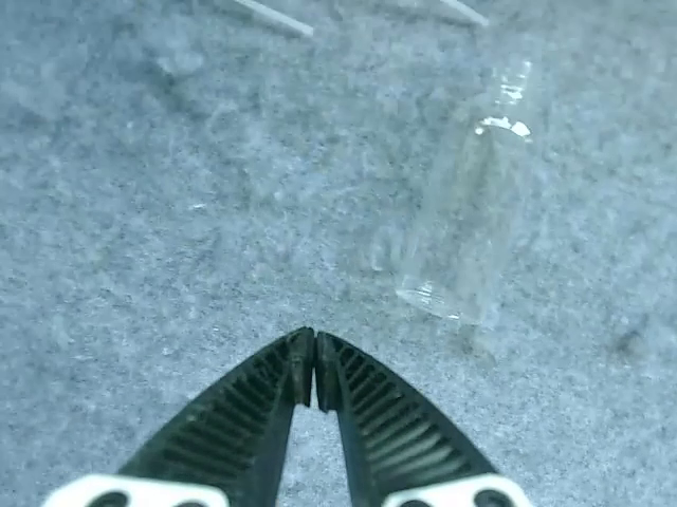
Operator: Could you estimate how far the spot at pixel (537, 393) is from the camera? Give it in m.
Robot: 0.251 meters.
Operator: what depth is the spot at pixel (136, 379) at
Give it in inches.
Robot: 9.0 inches.
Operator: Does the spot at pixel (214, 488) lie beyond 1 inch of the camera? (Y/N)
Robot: Y.
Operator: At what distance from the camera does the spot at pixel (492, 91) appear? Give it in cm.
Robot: 22.4 centimeters.
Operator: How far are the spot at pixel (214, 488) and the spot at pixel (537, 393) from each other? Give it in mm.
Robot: 217 millimeters.
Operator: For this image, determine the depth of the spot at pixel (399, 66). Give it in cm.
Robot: 21.8 centimeters.
